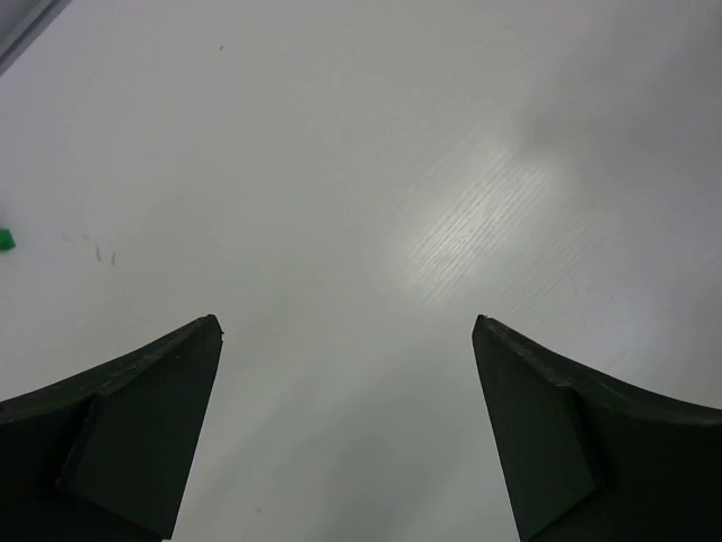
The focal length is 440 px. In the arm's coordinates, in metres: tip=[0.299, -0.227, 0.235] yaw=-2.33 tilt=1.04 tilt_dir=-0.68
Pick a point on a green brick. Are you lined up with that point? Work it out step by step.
Green brick: pixel (6, 238)
Where the gripper would land if lowered straight down: (393, 336)
Offset right in the image ≈ -0.370 m
Offset up in the image ≈ 0.095 m
Image right, in the arm's axes = (cos(yaw), sin(yaw)) = (cos(-2.33), sin(-2.33)) = (-0.688, -0.725)
Image up, in the arm's axes = (-sin(yaw), cos(yaw)) = (0.725, -0.688)
Move = offset right × image right + offset up × image up = -0.370 × (-0.688, -0.725) + 0.095 × (0.725, -0.688) = (0.323, 0.203) m
New position = tip + move = (0.299, -0.227) + (0.323, 0.203) = (0.622, -0.024) m
Distance to move = √(0.323² + 0.203²) = 0.381 m
Lined up (within 0.02 m)? 0.381 ≥ 0.02, so no
